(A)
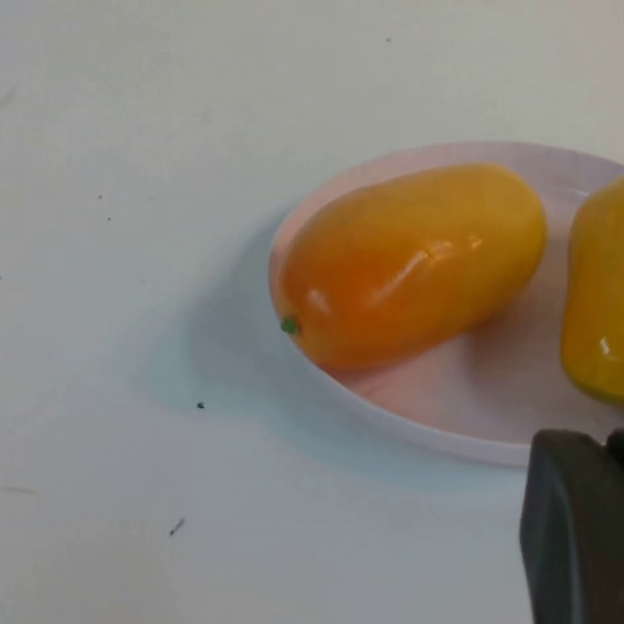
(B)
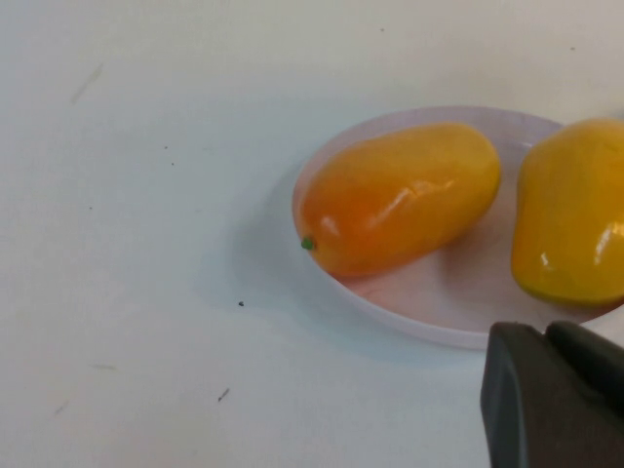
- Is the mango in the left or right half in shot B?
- Right
